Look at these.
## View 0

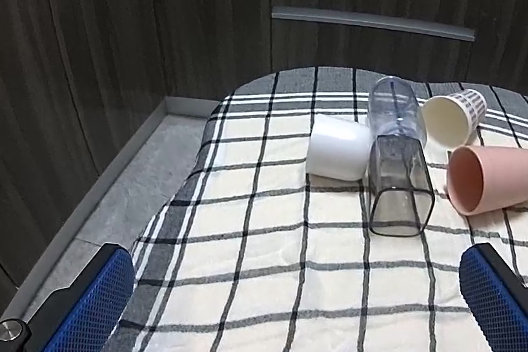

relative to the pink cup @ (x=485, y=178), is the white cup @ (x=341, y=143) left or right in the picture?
Left.

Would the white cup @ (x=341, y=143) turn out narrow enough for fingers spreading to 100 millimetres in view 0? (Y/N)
Y.

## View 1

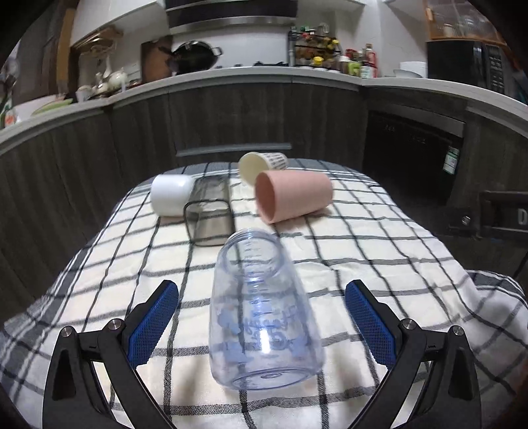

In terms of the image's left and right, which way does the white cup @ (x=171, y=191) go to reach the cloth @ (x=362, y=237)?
Right.

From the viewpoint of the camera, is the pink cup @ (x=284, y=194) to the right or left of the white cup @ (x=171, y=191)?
Right.

